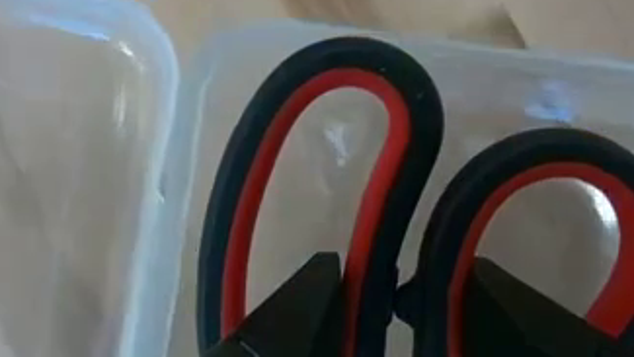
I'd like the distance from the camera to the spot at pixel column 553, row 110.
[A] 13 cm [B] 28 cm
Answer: [A] 13 cm
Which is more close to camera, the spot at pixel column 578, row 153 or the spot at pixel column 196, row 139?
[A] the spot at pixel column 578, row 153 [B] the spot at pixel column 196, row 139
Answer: [A] the spot at pixel column 578, row 153
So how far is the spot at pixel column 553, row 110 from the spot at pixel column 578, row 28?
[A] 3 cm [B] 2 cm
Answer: [B] 2 cm
